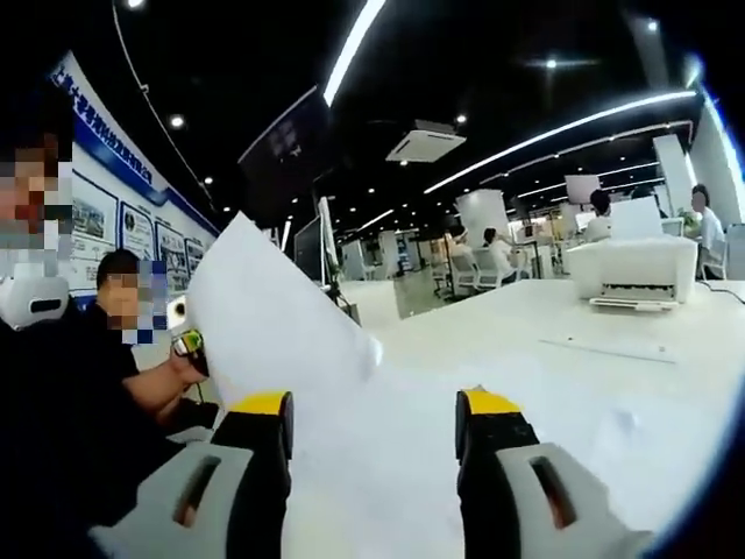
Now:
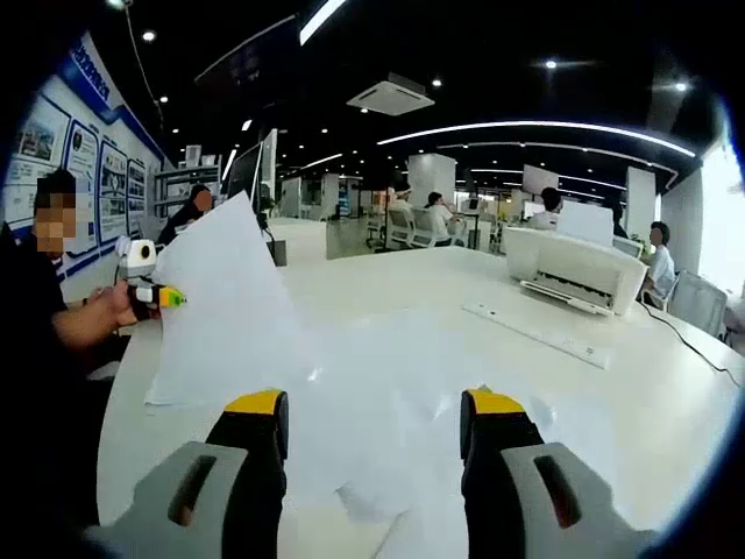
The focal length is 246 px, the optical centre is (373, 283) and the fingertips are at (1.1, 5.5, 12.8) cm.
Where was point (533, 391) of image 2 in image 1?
[616, 405]
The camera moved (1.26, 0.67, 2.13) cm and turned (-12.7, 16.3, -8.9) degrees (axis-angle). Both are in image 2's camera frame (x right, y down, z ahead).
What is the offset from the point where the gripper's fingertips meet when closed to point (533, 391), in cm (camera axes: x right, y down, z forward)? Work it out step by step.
Match in image 1: (616, 405)
Lens distortion: too large to triangulate
Depth ≈ 20.8 cm
Right of the camera ≈ 17.6 cm
Down from the camera ≈ 12.0 cm
Offset = (right, down, depth) − fingertips = (17.6, 12.0, 20.8) − (1.1, 5.5, 12.8) = (16.5, 6.5, 8.0) cm
Is that point where the fingertips would close? no
